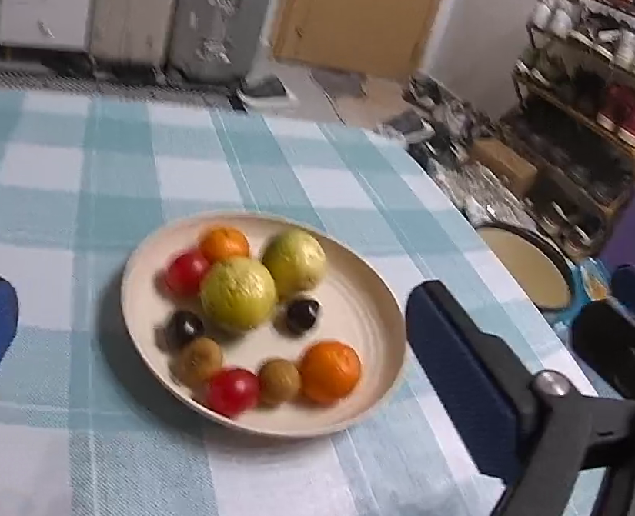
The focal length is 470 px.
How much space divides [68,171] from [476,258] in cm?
42.4

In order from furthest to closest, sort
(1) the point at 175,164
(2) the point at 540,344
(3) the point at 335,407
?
(1) the point at 175,164
(2) the point at 540,344
(3) the point at 335,407

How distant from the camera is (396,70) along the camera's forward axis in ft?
8.29

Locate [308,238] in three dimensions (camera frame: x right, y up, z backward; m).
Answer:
(-0.007, 0.015, -0.346)

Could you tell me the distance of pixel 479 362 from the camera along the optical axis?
90 millimetres

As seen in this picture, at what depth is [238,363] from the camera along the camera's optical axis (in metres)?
0.30

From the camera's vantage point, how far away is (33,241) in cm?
31.0

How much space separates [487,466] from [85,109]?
0.53 meters

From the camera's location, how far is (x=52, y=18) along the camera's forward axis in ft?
4.25

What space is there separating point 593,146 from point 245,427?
5.801 ft

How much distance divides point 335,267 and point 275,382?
14.1 centimetres

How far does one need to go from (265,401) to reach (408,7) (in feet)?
8.19

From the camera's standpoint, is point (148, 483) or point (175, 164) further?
point (175, 164)

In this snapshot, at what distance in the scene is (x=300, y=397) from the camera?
29.7cm

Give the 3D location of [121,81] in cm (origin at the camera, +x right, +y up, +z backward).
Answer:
(-70.3, 62.9, -151.3)

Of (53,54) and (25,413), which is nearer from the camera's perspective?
(25,413)

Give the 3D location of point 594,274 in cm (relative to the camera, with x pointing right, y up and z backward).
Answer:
(64.0, -7.6, -95.8)

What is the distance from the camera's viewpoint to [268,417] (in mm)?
276

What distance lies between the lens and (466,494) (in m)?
0.28

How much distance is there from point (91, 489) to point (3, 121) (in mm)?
390

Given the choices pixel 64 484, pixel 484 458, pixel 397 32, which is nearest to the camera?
pixel 484 458

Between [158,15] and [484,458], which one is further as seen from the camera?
[158,15]

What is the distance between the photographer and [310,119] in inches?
69.73
